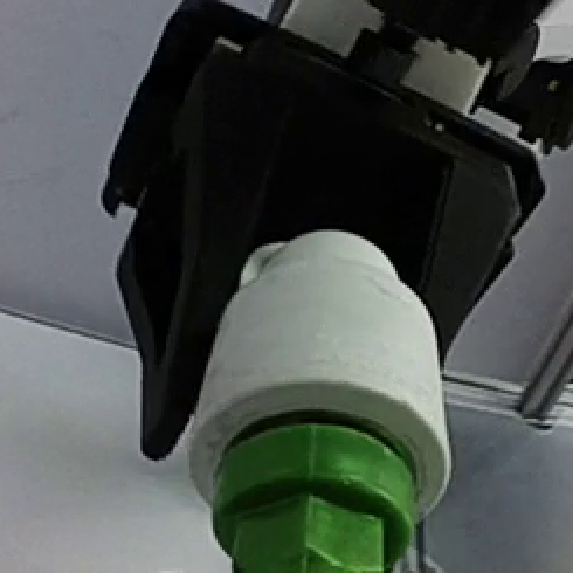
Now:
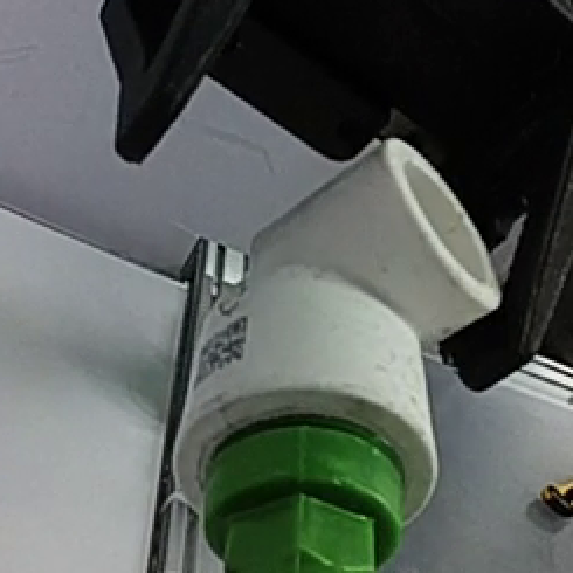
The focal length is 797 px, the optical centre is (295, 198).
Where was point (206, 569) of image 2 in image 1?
out of view
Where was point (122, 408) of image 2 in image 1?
[199, 509]
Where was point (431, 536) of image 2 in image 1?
out of view
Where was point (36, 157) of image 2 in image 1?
[83, 274]
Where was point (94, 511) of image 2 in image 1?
out of view
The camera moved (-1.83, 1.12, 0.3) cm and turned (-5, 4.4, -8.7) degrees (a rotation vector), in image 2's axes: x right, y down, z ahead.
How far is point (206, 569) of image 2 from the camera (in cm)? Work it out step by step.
Same point in image 1: out of view, so can't triangulate
Depth ≈ 49.0 cm
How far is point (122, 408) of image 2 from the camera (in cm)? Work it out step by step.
Same point in image 1: (199, 509)
Lens distortion: too large to triangulate
Depth ≈ 58.8 cm
